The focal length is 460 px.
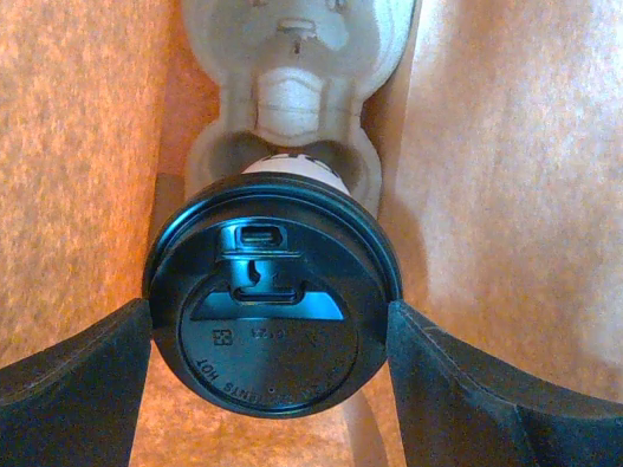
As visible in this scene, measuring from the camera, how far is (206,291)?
139mm

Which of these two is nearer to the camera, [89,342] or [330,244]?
[89,342]

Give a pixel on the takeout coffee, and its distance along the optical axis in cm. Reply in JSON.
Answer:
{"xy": [270, 337], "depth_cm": 10.7}

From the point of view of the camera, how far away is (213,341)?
141 millimetres

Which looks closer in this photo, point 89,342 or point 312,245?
point 89,342

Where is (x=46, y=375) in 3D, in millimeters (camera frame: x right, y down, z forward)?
(-50, 27, 84)

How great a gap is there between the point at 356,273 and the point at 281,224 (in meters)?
0.027

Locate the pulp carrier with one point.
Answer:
(293, 95)

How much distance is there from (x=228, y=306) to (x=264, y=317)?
21mm

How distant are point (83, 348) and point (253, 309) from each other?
0.169 ft

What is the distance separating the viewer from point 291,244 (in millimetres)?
136

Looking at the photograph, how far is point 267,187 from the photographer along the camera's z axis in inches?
5.51

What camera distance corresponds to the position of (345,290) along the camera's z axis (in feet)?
0.459

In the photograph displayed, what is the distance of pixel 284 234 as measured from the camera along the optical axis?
13.4cm

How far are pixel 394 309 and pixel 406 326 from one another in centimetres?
1.2

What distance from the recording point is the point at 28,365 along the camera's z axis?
8.8 cm

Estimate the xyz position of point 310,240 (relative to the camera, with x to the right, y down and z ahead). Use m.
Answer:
(0.000, 0.002, 0.135)

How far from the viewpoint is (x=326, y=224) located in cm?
13.7

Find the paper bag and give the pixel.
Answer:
(27, 142)
